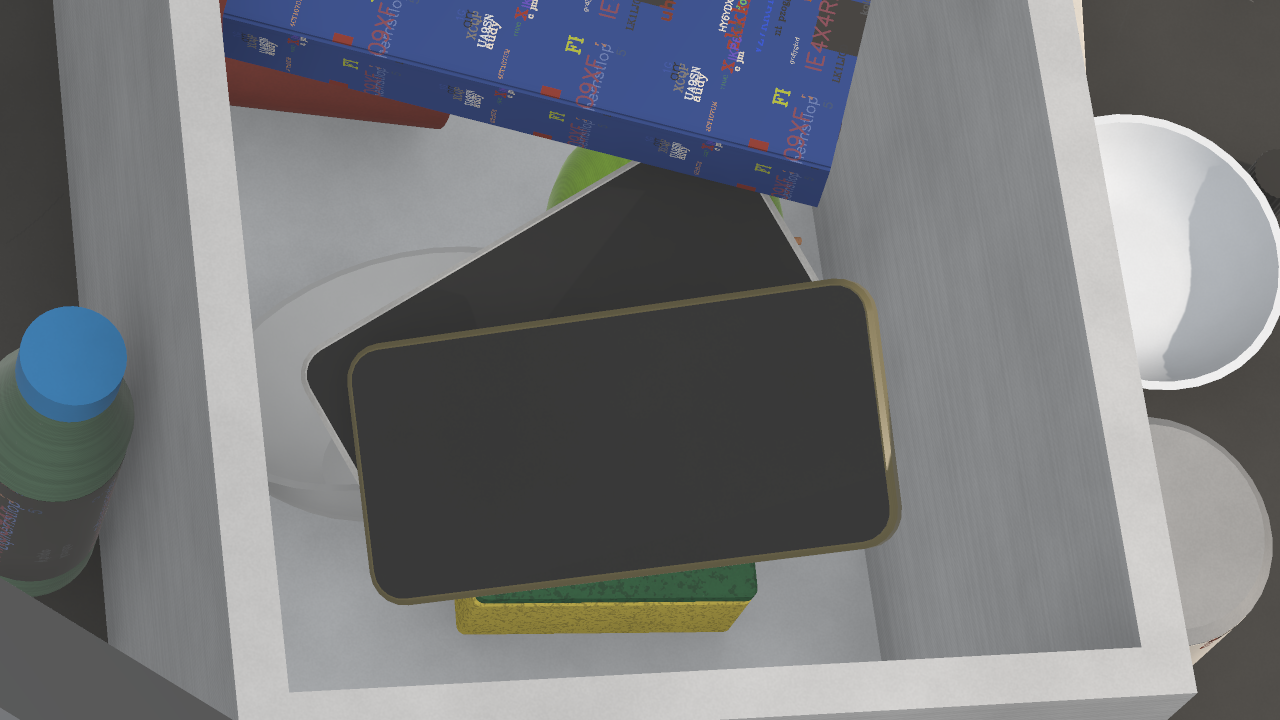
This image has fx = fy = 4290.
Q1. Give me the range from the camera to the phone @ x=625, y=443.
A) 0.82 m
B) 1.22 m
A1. B)

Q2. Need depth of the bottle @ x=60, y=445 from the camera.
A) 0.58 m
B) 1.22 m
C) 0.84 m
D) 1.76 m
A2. B)

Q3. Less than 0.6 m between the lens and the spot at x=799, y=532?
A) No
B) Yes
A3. A)

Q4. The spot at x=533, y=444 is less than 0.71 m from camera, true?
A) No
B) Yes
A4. A)

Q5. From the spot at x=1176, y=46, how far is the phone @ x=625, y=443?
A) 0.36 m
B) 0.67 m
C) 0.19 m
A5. A)

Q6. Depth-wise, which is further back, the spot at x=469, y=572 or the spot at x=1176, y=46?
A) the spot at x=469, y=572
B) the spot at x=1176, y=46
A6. B)

